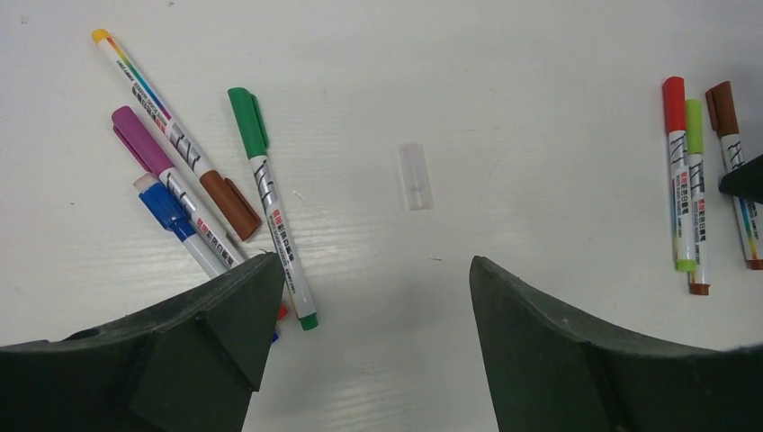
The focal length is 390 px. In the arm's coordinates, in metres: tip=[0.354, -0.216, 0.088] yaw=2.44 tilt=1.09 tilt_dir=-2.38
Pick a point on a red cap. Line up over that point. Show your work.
Red cap: pixel (674, 96)
Spot straight below the gripper: (354, 274)
Gap right in the picture ~ 0.227 m
Gap up in the picture ~ 0.129 m
Picture right, in the arm's axes = (cos(yaw), sin(yaw)) = (cos(2.44), sin(2.44)) = (-0.764, 0.645)
Picture up, in the arm's axes = (-sin(yaw), cos(yaw)) = (-0.645, -0.764)
Move = gap right * picture right + gap up * picture up = 0.227 * (-0.764, 0.645) + 0.129 * (-0.645, -0.764) = (-0.257, 0.048) m
Target = tip + move = (0.354, -0.216) + (-0.257, 0.048) = (0.097, -0.168) m
Length of the move = sqrt((-0.257)**2 + 0.048**2) = 0.261 m
Lined up before the move (within 0.02 m)? 0.261 >= 0.02, so no
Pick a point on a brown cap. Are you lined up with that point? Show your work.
Brown cap: pixel (237, 211)
Spot straight below the gripper: (354, 274)
Gap right in the picture ~ -0.065 m
Gap up in the picture ~ 0.032 m
Picture right, in the arm's axes = (cos(yaw), sin(yaw)) = (cos(2.44), sin(2.44)) = (-0.764, 0.645)
Picture up, in the arm's axes = (-sin(yaw), cos(yaw)) = (-0.645, -0.764)
Move = gap right * picture right + gap up * picture up = -0.065 * (-0.764, 0.645) + 0.032 * (-0.645, -0.764) = (0.029, -0.066) m
Target = tip + move = (0.354, -0.216) + (0.029, -0.066) = (0.383, -0.282) m
Length of the move = sqrt(0.029**2 + (-0.066)**2) = 0.072 m
Lined up (within 0.02 m)? 0.072 >= 0.02, so no
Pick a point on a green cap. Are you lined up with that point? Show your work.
Green cap: pixel (245, 105)
Spot straight below the gripper: (354, 274)
Gap right in the picture ~ -0.065 m
Gap up in the picture ~ 0.092 m
Picture right, in the arm's axes = (cos(yaw), sin(yaw)) = (cos(2.44), sin(2.44)) = (-0.764, 0.645)
Picture up, in the arm's axes = (-sin(yaw), cos(yaw)) = (-0.645, -0.764)
Move = gap right * picture right + gap up * picture up = -0.065 * (-0.764, 0.645) + 0.092 * (-0.645, -0.764) = (-0.010, -0.112) m
Target = tip + move = (0.354, -0.216) + (-0.010, -0.112) = (0.344, -0.328) m
Length of the move = sqrt((-0.010)**2 + (-0.112)**2) = 0.112 m
Lined up (within 0.02 m)? 0.112 >= 0.02, so no
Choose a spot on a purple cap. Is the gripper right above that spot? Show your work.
Purple cap: pixel (130, 130)
Spot straight below the gripper: (354, 274)
Gap right in the picture ~ -0.122 m
Gap up in the picture ~ 0.073 m
Picture right, in the arm's axes = (cos(yaw), sin(yaw)) = (cos(2.44), sin(2.44)) = (-0.764, 0.645)
Picture up, in the arm's axes = (-sin(yaw), cos(yaw)) = (-0.645, -0.764)
Move = gap right * picture right + gap up * picture up = -0.122 * (-0.764, 0.645) + 0.073 * (-0.645, -0.764) = (0.046, -0.134) m
Target = tip + move = (0.354, -0.216) + (0.046, -0.134) = (0.400, -0.350) m
Length of the move = sqrt(0.046**2 + (-0.134)**2) = 0.142 m
Lined up (within 0.02 m)? 0.142 >= 0.02, so no
